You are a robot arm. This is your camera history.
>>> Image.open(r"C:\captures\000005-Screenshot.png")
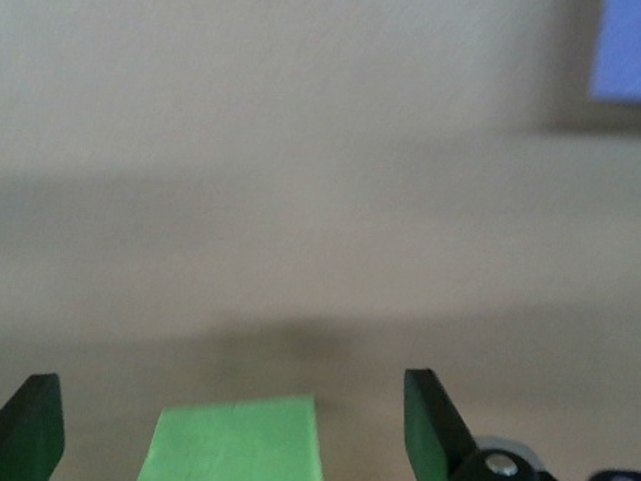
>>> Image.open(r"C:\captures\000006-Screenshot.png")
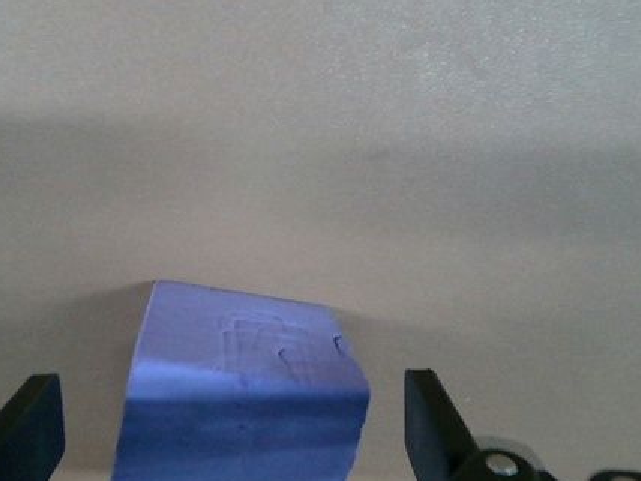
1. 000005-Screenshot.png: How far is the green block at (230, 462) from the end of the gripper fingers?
0.9 inches
